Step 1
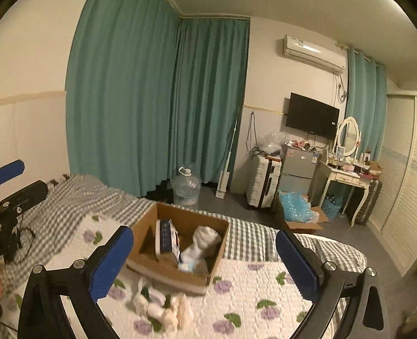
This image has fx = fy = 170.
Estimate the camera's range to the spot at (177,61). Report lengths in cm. 195
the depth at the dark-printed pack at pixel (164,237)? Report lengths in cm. 40
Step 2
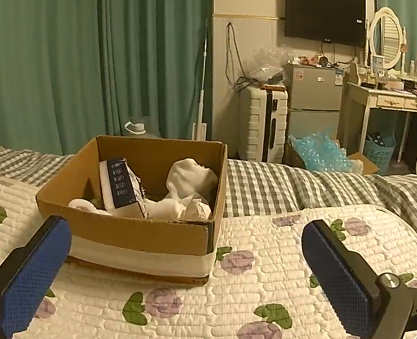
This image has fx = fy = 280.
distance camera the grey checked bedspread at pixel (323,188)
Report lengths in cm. 54
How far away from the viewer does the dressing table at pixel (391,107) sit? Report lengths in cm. 173
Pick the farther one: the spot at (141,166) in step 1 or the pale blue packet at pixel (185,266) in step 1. spot at (141,166) in step 1
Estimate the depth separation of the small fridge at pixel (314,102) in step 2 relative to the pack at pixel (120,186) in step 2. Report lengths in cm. 143
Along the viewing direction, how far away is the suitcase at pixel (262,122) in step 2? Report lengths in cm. 183
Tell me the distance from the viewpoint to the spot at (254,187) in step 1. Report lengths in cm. 186
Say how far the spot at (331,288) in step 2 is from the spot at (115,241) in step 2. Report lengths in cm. 26
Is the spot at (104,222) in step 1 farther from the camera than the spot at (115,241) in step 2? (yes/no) Yes
